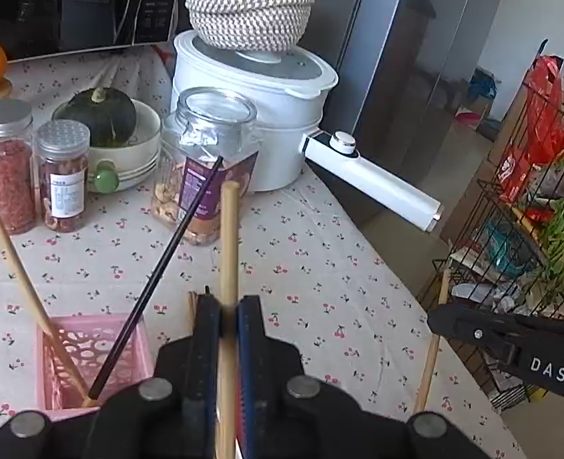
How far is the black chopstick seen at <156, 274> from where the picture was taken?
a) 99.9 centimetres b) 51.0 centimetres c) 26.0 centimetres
c
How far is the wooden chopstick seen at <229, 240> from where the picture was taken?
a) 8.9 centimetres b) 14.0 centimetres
b
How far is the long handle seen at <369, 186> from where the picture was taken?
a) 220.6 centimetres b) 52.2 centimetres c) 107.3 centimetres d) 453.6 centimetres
b
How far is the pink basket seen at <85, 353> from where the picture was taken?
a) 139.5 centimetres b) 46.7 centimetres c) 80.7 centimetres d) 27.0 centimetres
d
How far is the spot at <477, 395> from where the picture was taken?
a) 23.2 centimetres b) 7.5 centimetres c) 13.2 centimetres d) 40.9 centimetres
d
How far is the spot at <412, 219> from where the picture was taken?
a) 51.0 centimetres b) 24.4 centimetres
a
